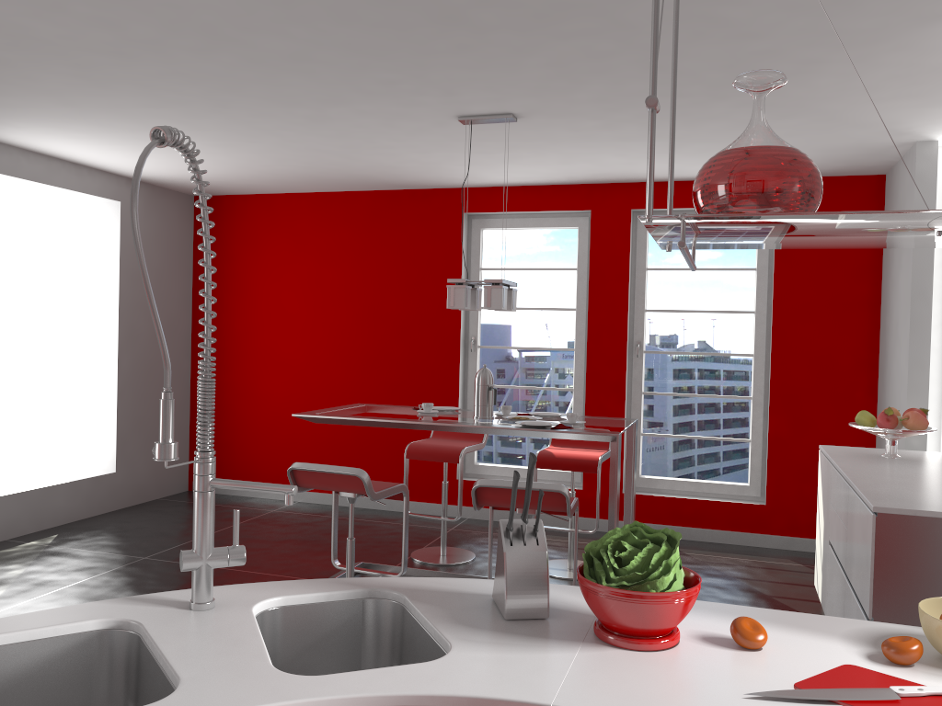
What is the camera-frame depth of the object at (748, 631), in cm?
149.1
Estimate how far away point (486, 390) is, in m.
4.280
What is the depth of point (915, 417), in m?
4.059
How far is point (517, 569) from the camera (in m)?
1.616
